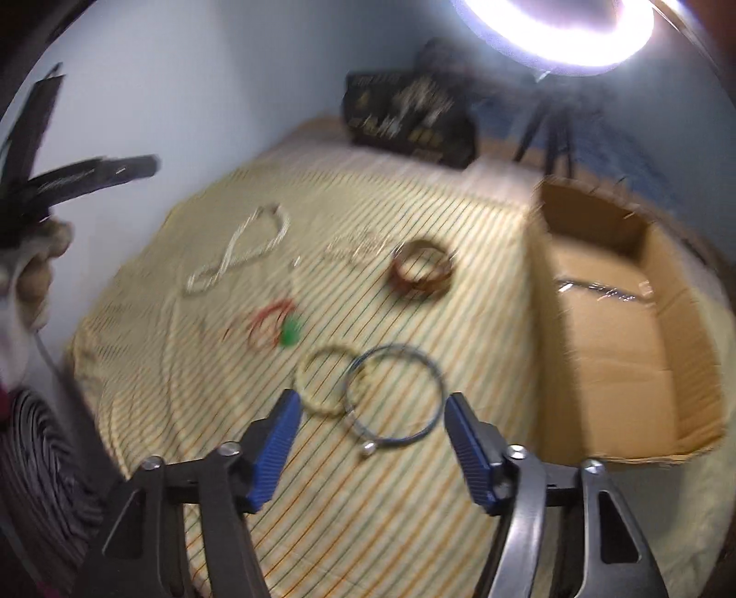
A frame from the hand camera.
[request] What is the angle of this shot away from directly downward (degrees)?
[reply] 39
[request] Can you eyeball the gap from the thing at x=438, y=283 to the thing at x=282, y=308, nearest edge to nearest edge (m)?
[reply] 0.086
